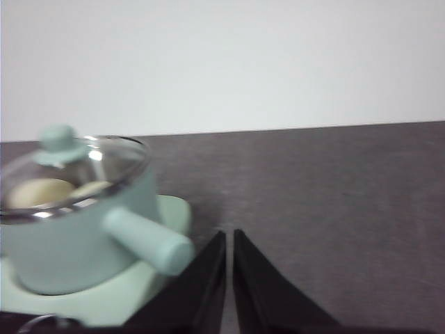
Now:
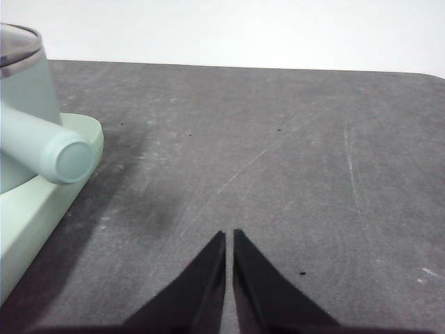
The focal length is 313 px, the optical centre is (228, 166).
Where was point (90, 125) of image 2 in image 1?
[181, 208]
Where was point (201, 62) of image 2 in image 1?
[266, 127]
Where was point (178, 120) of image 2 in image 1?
[248, 188]
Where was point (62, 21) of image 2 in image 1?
[150, 105]
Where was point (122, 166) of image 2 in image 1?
[203, 237]
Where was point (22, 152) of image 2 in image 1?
[141, 249]
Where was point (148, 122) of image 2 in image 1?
[222, 191]
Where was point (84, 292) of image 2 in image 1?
out of view
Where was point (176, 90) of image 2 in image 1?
[245, 158]
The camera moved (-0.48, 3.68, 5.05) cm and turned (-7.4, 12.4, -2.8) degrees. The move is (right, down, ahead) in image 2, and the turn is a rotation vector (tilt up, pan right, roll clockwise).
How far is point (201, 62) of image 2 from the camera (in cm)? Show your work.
In image 1: (266, 127)
Lens distortion: small
Without the rotation = (266, 127) rotated by (7.4, -12.4, 2.8) degrees = (201, 85)
Shift in y = 85 - 62 = 23 px
Pixels from centre = 85 - 166 = -81 px
Depth = (focal length * move down - pixels from centre * move ahead) / shift = (313 * 3.68 - (-81) * 5.05) / 23 = (1151.84 - (-409.05)) / 23 = 1560.89 / 23 = 67.9 cm
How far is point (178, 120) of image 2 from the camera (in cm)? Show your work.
In image 1: (248, 188)
Lens distortion: small
Without the rotation = (248, 188) rotated by (7.4, -12.4, 2.8) degrees = (180, 147)
Shift in y = 147 - 120 = 27 px
Pixels from centre = 147 - 166 = -19 px
Depth = (focal length * move down - pixels from centre * move ahead) / shift = (313 * 3.68 - (-19) * 5.05) / 27 = (1151.84 - (-95.95)) / 27 = 1247.79 / 27 = 46.2 cm
